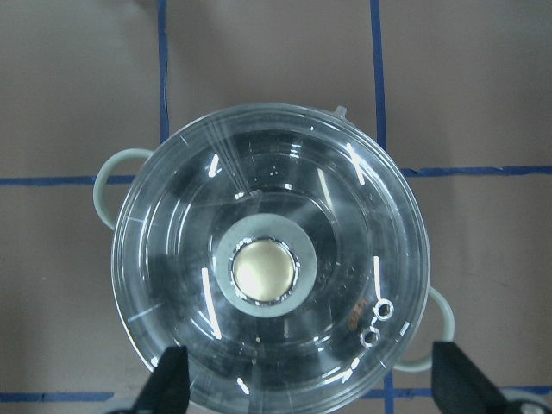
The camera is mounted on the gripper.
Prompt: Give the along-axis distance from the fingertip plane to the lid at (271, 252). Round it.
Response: 9 cm

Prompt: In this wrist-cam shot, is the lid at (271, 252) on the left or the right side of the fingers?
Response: left

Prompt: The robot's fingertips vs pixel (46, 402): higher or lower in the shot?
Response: higher

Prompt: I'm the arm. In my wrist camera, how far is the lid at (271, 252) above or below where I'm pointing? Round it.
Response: up by 2 cm

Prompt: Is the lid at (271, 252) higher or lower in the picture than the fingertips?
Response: higher

